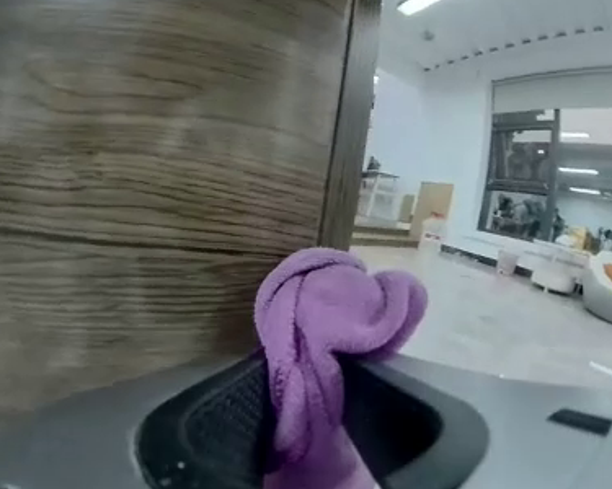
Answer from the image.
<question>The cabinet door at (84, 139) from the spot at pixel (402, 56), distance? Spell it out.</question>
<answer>Four hundred fifty-eight centimetres</answer>
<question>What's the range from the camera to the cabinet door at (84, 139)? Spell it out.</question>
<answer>Seven centimetres</answer>
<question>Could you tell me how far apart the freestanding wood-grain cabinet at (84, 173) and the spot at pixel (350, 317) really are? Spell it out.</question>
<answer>Twelve centimetres</answer>
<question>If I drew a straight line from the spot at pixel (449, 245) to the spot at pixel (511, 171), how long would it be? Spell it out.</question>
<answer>One hundred thirty-nine centimetres</answer>
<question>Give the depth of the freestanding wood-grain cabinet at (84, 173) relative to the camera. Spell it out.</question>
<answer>Seven centimetres</answer>
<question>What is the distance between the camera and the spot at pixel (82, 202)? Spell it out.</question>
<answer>Seven centimetres</answer>
